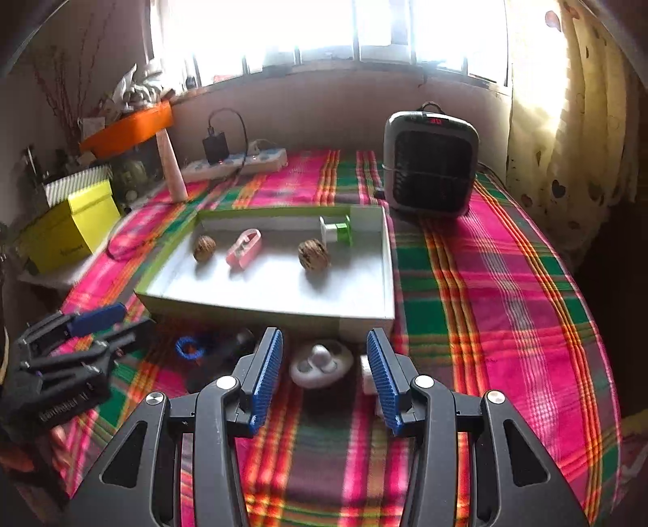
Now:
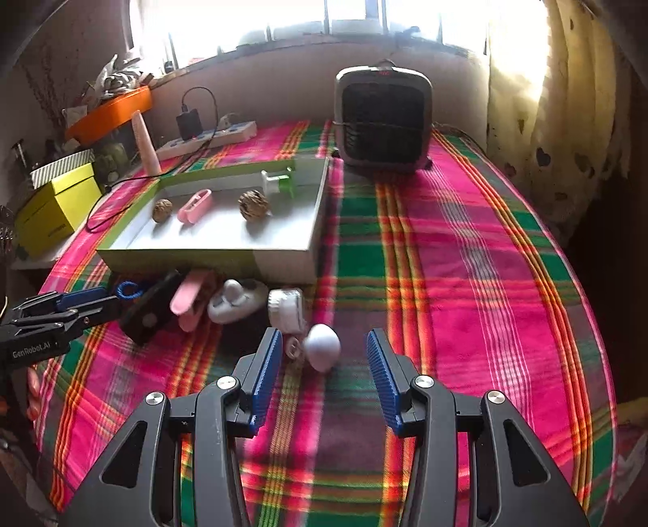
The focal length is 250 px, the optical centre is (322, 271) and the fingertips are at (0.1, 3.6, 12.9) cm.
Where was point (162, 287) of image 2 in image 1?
[235, 350]
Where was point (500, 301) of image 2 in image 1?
[535, 348]
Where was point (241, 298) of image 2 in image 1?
[331, 364]
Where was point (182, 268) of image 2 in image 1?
[249, 325]
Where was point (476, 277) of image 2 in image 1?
[517, 328]
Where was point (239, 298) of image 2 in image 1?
[328, 364]
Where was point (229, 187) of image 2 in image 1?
[277, 228]
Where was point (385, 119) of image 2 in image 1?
[435, 168]
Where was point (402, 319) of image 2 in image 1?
[464, 372]
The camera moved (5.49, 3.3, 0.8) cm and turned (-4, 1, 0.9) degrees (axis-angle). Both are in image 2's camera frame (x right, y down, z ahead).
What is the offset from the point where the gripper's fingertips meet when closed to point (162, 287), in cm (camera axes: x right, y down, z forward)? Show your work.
Match in image 1: (235, 350)
Lens distortion: too large to triangulate
Estimated depth ~ 15.7 cm
Right of the camera ~ -11.9 cm
Down from the camera ~ 1.2 cm
Offset = (right, down, depth) - fingertips = (-11.9, 1.2, 15.7) - (0.1, 3.6, 12.9) = (-12.0, -2.4, 2.8) cm
Between the fingers? no
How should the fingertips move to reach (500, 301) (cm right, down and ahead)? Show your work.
Match in image 1: (535, 348)
Lens distortion: too large to triangulate
Estimated depth ~ 15.5 cm
Right of the camera ~ 13.7 cm
Down from the camera ~ 2.3 cm
Offset = (right, down, depth) - fingertips = (13.7, 2.3, 15.5) - (0.1, 3.6, 12.9) = (13.6, -1.3, 2.6) cm
Between the fingers? no
